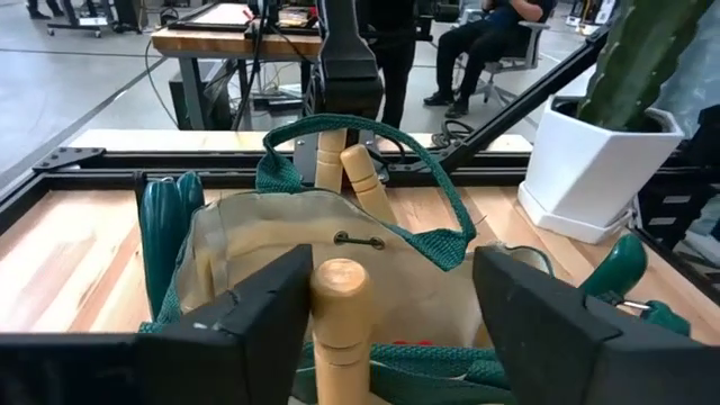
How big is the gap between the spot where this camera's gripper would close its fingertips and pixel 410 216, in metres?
0.352

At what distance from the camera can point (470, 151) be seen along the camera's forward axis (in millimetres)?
499

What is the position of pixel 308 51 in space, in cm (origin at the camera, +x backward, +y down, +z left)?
(-136.5, -58.1, 20.2)

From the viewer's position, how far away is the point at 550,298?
7.1cm

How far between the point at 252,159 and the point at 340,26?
22.3cm

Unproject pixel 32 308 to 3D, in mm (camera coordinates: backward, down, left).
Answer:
(-307, 88, 282)

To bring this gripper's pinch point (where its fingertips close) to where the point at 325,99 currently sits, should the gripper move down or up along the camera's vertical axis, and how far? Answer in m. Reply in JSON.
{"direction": "up", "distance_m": 0.138}

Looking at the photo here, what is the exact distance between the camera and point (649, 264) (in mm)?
412

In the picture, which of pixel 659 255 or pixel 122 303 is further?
pixel 659 255

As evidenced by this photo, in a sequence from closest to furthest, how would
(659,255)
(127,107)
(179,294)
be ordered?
(179,294)
(659,255)
(127,107)

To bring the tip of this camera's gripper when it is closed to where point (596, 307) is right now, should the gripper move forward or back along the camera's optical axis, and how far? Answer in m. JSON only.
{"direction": "back", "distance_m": 0.042}

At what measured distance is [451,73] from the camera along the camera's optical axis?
3282 mm

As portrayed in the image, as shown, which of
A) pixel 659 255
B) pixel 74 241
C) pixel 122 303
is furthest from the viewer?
pixel 659 255

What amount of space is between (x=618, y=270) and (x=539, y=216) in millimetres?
338

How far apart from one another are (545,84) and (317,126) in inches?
14.98

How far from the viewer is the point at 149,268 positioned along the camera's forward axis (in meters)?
0.174

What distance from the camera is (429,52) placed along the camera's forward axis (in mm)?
4089

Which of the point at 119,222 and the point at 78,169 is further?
the point at 78,169

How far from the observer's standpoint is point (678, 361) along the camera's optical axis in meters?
0.045

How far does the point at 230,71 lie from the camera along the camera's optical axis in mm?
2095

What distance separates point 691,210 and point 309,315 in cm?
75.1

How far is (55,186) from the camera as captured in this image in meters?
0.448

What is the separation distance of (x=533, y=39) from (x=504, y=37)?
1.037 feet

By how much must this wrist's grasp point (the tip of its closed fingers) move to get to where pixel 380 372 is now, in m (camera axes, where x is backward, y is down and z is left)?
(-0.020, 0.041, 0.004)

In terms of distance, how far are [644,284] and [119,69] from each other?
175.48 inches

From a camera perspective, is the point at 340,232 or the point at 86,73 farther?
the point at 86,73

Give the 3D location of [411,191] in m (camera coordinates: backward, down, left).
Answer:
(-0.508, -0.019, -0.068)
